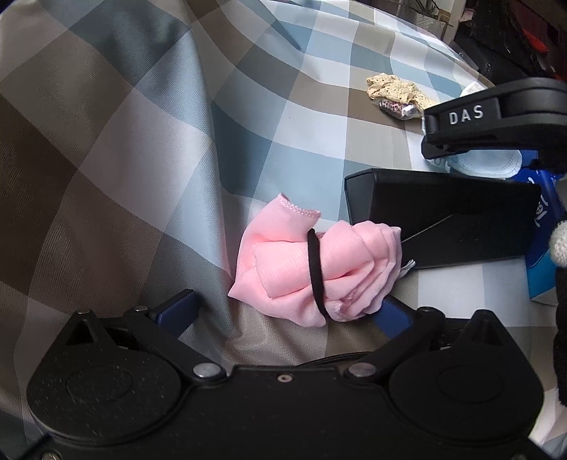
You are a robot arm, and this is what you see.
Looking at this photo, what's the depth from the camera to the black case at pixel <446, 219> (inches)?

Depth: 5.6 inches.

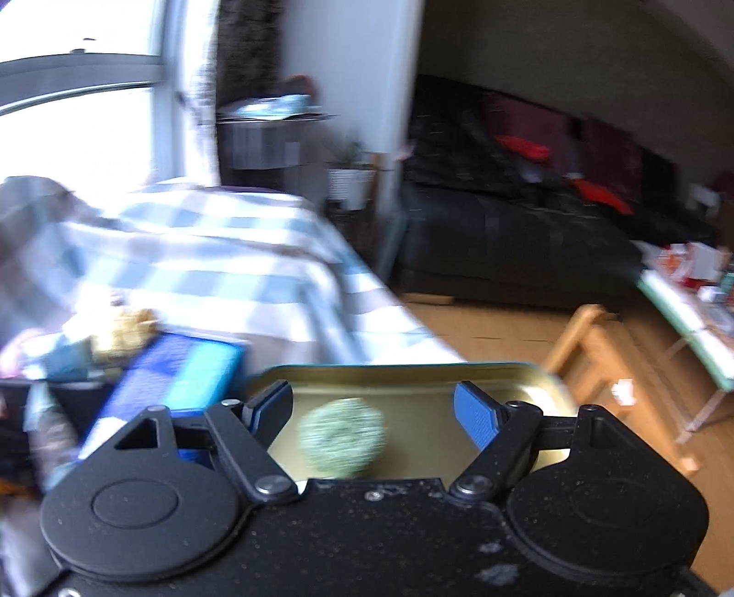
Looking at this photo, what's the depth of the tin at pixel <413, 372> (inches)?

Depth: 12.4 inches.

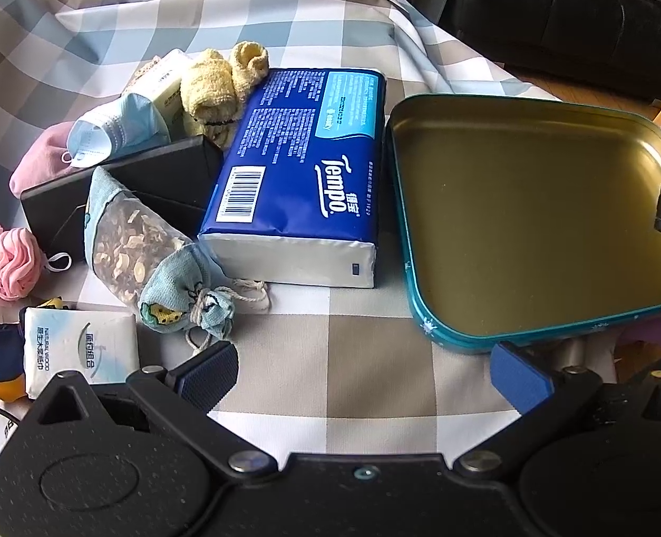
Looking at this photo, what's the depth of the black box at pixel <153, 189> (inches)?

Depth: 9.6 inches.

